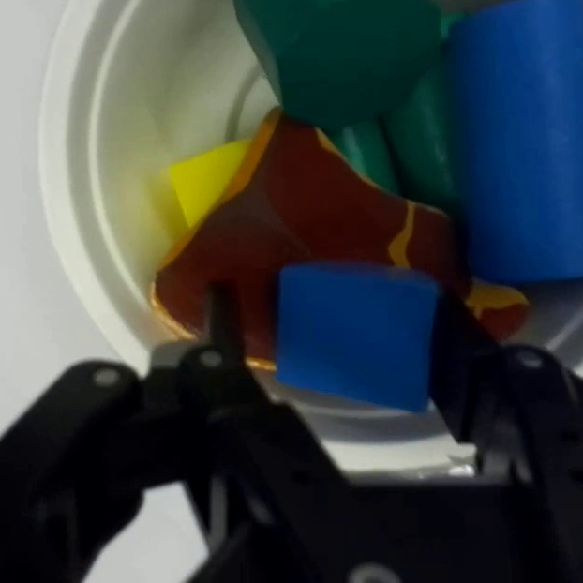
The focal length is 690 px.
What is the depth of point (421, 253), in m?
0.17
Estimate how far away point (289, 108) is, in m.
0.17
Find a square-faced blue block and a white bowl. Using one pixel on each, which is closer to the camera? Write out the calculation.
Square-faced blue block: at (353, 307), depth ≈ 15.4 cm
White bowl: at (157, 92), depth ≈ 19.4 cm
Comparison: 15.4 < 19.4
Answer: square-faced blue block
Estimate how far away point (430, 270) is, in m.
0.17
